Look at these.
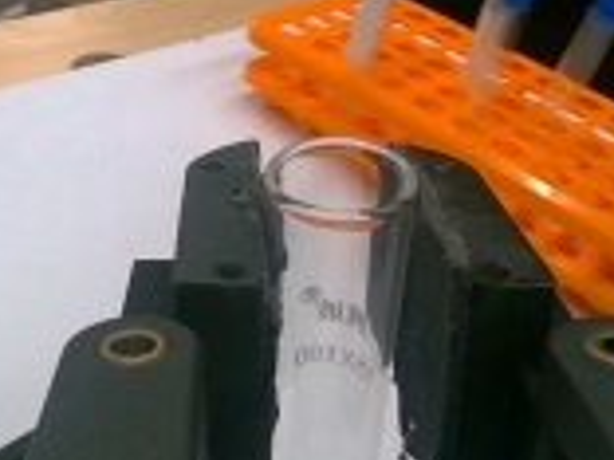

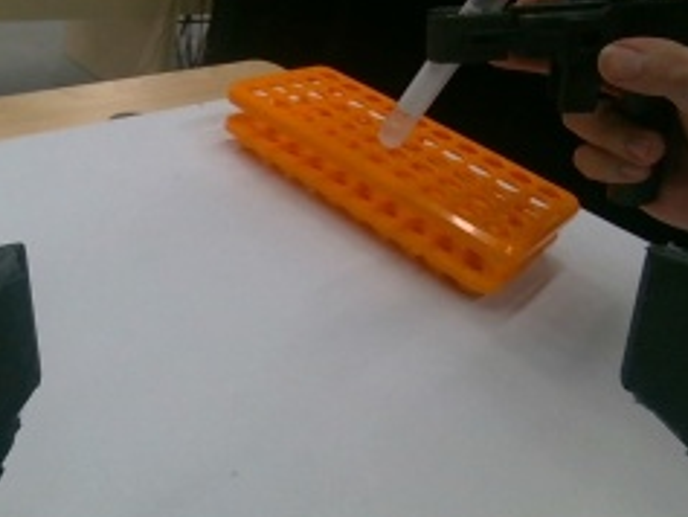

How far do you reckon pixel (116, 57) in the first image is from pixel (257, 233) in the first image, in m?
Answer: Approx. 0.463 meters.
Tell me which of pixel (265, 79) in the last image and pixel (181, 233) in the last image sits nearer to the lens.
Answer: Pixel (181, 233) in the last image.
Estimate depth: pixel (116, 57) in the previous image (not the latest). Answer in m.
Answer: Approx. 0.525 meters.
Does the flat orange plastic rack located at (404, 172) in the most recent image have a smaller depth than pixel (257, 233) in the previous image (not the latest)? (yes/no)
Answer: No.
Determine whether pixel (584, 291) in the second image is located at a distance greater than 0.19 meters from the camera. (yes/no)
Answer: Yes.
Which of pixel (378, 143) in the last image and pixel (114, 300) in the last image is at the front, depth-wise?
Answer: Pixel (114, 300) in the last image.
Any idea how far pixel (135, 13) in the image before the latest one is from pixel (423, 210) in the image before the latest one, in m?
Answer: Approx. 0.526 meters.
